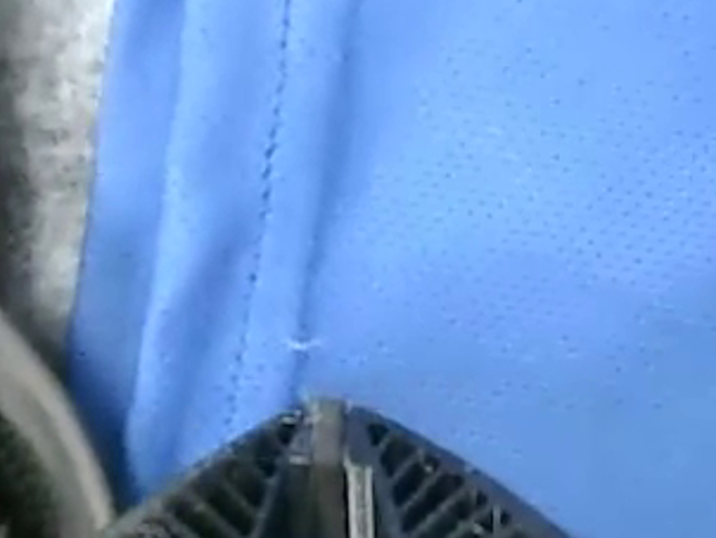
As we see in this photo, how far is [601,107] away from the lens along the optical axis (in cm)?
12.0

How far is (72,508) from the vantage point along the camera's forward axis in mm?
114

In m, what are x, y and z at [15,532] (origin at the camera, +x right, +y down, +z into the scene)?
(-0.037, 0.028, 0.117)

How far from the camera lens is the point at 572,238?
0.12 metres

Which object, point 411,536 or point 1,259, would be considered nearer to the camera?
point 411,536

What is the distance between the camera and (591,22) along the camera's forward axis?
120mm

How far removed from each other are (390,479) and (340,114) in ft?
0.13

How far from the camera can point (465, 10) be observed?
0.12 metres

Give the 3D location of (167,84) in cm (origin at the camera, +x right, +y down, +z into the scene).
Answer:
(-2.2, -2.1, 12.4)

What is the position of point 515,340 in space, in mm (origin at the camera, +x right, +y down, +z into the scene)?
(18, 8, 122)

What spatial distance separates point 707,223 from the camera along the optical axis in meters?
0.12

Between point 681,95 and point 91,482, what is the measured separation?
0.08 meters

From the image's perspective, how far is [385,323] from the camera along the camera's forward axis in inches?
4.78

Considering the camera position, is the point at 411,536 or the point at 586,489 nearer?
the point at 411,536

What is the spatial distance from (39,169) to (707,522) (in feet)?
0.29

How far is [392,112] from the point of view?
12.0 cm

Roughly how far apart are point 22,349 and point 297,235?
31mm

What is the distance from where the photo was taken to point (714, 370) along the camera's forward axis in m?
0.12

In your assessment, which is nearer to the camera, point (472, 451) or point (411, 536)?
point (411, 536)

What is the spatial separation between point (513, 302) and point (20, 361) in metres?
0.05
